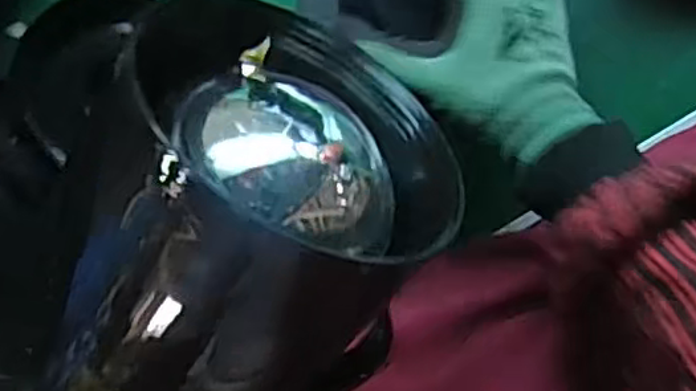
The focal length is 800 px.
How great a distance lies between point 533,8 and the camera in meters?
0.40

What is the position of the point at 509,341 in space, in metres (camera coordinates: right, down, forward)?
(0.095, 0.085, 0.460)

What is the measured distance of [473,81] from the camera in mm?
395

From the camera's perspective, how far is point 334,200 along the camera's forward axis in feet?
1.02

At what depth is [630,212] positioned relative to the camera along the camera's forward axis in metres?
0.34

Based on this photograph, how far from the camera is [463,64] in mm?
396

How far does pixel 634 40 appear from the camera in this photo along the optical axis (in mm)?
561

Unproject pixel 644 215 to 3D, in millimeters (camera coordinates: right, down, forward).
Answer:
(131, 9, 338)

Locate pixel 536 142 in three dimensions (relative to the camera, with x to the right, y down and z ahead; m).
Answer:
(0.093, -0.026, 0.384)

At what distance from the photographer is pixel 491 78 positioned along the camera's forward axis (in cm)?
39.3

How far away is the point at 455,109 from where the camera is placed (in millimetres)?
402

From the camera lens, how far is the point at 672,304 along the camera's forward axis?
335mm
